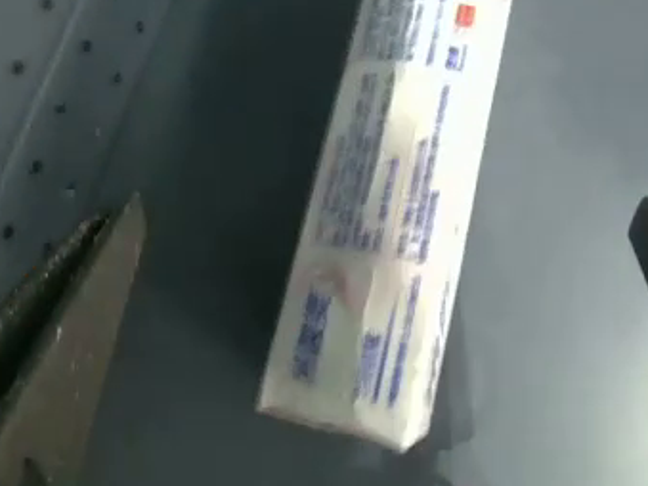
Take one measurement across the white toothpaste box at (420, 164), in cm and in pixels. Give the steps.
Real span ~ 4.1 cm
Edge pixels: (326, 141), (476, 179)
Span in the image = sqrt((476 - 326)**2 + (179 - 141)**2) = 155 px
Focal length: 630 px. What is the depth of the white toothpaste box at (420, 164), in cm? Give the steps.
Distance = focal length * real span / span in the image = 630 * 4.1 / 155 = 16.7 cm
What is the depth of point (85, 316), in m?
0.099
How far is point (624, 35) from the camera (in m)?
0.224
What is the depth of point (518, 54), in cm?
22.9
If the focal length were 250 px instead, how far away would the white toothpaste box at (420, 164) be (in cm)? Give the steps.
Distance = focal length * real span / span in the image = 250 * 4.1 / 155 = 6.6 cm
